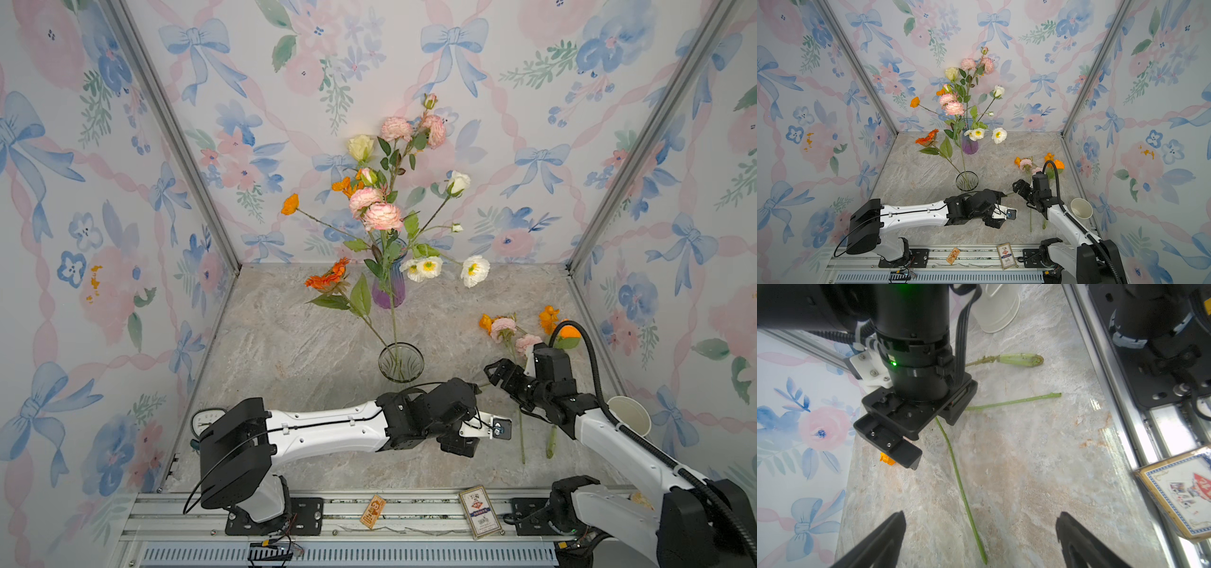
The lateral move that lines the hand up with the loose thin green flower stem @ (x=952, y=456) is 50 mm left.
The gripper's remaining advance to be level with the loose thin green flower stem @ (x=952, y=456) is 194 mm.
